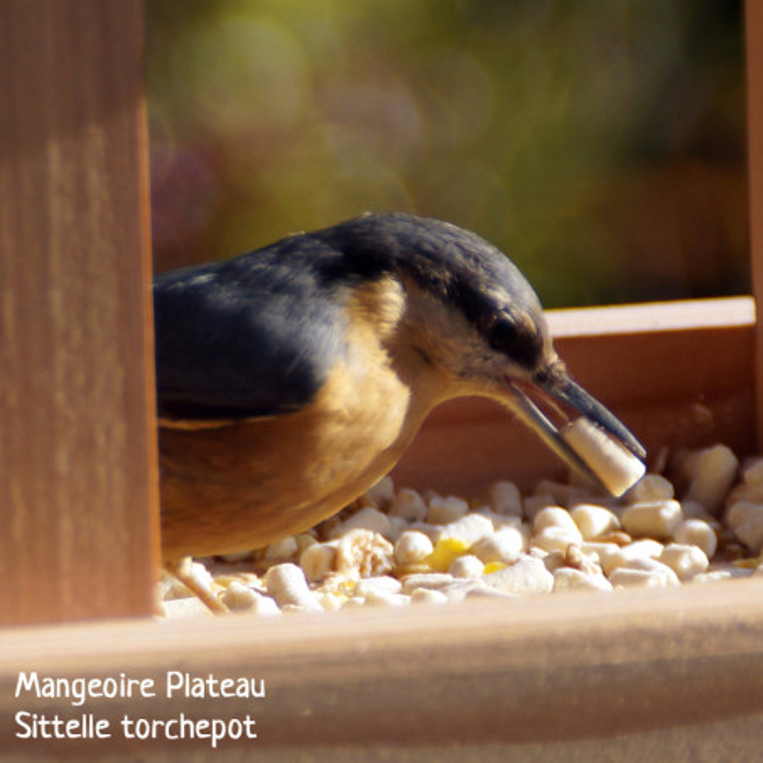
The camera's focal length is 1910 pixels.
Input: Where along the depth axis is the bird, counting from the camera, in cm?
Output: I'd say 28.1 centimeters.
Input: Where along the depth axis is point (x=103, y=186), counting from the camera, in cm?
Output: I'd say 19.9 centimeters.
Input: Where along the depth axis is point (x=220, y=326), counting from the camera, in cm?
Output: I'd say 28.6 centimeters.
Input: Where along the depth axis is point (x=719, y=605), counting from the camera, in cm?
Output: I'd say 21.9 centimeters.
Input: Where along the depth axis is point (x=630, y=615), counting from the camera, in cm?
Output: I'd say 21.7 centimeters.
Input: Kindly provide the distance between point (x=220, y=326) and the bird at (x=335, y=372). (Unit: cm)
Output: Around 2.0 centimeters, point to point.
